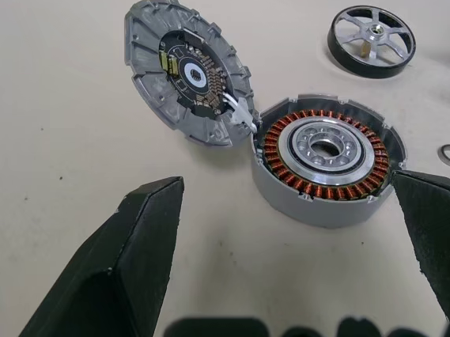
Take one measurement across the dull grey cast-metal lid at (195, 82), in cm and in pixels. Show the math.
Real size: about 7.9 cm
Edge pixels: (137, 2), (239, 142)
Size in the image = sqrt((239 - 137)^2 + (142 - 2)^2) = 173 px
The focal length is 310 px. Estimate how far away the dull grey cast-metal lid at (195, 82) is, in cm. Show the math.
Depth = focal length * real size / size in the image = 310 * 7.9 / 173 = 14.2 cm
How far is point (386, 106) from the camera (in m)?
0.247
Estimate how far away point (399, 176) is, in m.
0.105
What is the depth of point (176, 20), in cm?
15.7
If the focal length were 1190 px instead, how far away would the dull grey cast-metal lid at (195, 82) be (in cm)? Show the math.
Depth = focal length * real size / size in the image = 1190 * 7.9 / 173 = 54.3 cm
